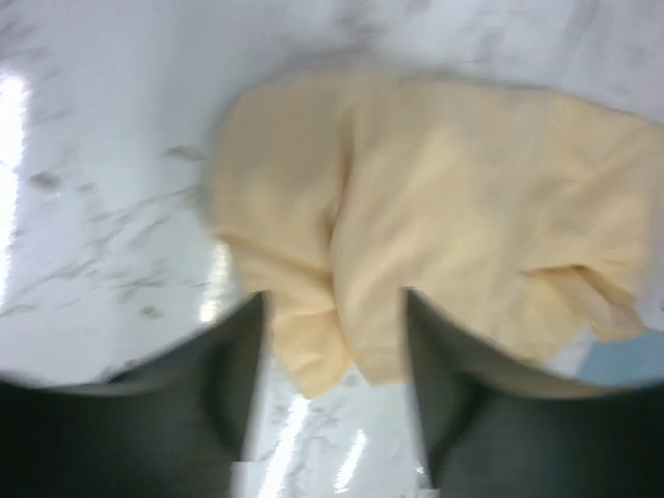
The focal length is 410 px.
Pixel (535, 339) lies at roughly 42 centimetres from the camera.
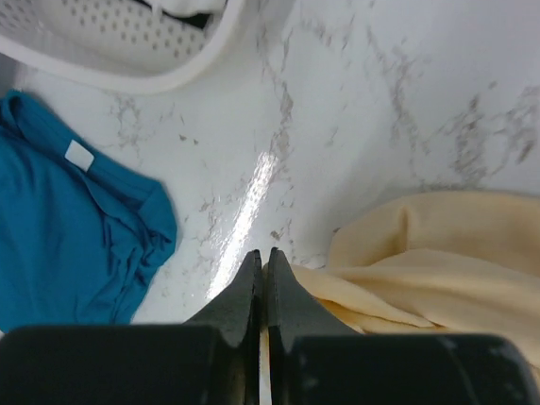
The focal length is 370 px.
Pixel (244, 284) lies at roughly 11 centimetres from the camera.
